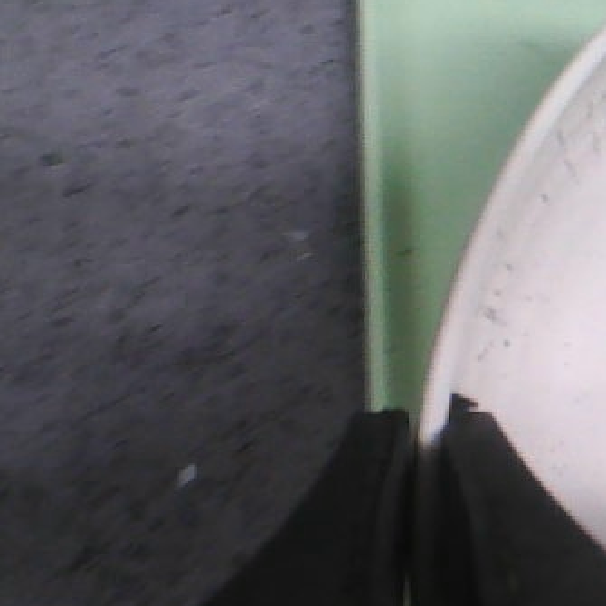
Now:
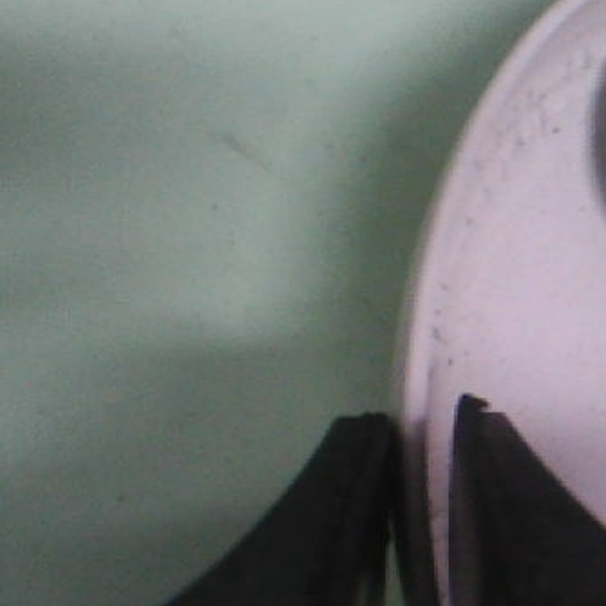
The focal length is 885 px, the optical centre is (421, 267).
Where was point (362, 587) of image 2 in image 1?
on the gripper
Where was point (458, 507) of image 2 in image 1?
on the gripper
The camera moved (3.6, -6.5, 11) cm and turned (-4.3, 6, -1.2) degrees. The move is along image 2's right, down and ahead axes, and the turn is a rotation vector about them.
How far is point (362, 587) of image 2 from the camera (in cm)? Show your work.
Match in image 1: it moves with the camera, so can't triangulate
Estimated depth ≈ 9.3 cm
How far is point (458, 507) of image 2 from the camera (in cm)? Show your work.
Match in image 1: it moves with the camera, so can't triangulate
Estimated depth ≈ 11.5 cm
